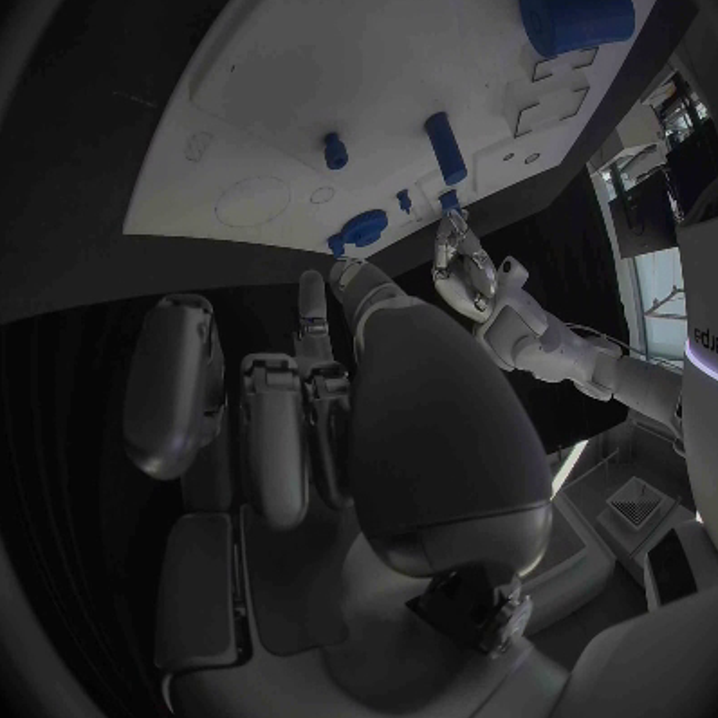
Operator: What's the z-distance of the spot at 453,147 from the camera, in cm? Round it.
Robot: 12 cm
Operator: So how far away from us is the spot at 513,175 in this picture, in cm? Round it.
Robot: 26 cm
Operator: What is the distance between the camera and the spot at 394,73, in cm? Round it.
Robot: 8 cm
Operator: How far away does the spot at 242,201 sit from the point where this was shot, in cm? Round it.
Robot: 16 cm
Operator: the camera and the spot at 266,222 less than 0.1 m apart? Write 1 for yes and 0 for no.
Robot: 0
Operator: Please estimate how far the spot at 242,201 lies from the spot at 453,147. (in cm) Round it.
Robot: 15 cm
